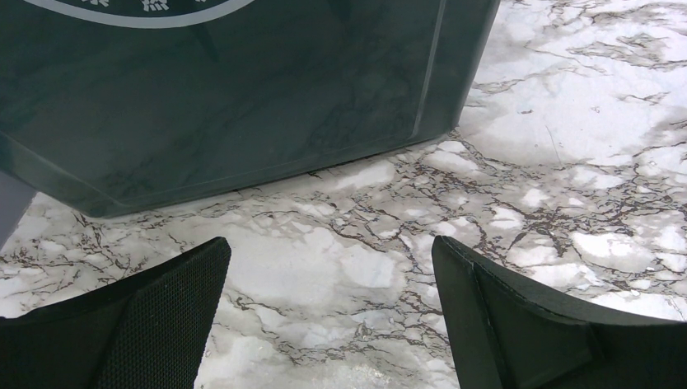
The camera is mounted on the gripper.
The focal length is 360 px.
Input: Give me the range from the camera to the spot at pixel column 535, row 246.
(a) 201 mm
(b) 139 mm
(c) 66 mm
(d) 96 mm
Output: (a) 201 mm
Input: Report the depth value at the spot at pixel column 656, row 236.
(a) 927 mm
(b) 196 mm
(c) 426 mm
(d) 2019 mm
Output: (b) 196 mm
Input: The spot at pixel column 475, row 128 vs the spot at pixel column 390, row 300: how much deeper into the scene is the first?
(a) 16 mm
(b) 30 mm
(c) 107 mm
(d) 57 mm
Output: (d) 57 mm
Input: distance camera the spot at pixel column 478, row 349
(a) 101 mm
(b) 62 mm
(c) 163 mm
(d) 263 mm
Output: (a) 101 mm
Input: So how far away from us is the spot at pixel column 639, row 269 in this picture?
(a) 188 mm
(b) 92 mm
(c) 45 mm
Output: (a) 188 mm
